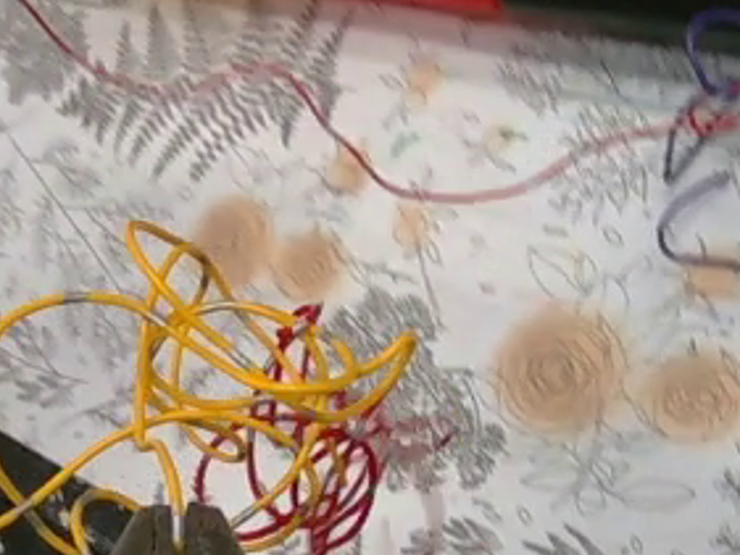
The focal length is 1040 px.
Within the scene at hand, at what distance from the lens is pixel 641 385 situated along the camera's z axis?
0.330 meters

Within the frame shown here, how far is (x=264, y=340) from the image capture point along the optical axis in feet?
1.296

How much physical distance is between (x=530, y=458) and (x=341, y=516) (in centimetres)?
6.8

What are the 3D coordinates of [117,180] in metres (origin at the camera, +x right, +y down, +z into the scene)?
(-0.114, -0.044, 0.463)

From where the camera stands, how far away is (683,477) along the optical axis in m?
0.316

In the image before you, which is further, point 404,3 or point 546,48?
point 404,3

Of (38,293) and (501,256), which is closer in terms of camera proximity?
(501,256)

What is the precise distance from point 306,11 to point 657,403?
0.218 metres

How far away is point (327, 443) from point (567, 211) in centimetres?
11.2

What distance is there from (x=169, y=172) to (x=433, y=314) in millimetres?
146

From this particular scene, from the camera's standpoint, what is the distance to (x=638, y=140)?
0.358 meters

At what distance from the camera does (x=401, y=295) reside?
0.377 metres

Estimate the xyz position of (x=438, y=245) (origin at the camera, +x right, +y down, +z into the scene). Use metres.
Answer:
(0.023, -0.010, 0.377)

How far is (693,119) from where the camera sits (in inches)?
13.87

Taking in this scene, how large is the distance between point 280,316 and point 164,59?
0.506 feet

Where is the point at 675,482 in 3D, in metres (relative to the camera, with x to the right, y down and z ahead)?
(0.088, 0.061, 0.316)

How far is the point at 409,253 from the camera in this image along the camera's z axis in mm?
382

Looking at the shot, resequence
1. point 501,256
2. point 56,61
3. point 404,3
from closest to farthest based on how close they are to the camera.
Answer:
point 501,256, point 404,3, point 56,61

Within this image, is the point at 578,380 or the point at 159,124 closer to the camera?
the point at 578,380

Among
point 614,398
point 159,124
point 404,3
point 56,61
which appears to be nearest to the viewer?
point 614,398

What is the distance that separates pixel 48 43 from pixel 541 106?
0.865ft

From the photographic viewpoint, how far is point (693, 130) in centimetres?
35.1

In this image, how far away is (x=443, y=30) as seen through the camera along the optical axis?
16.04 inches
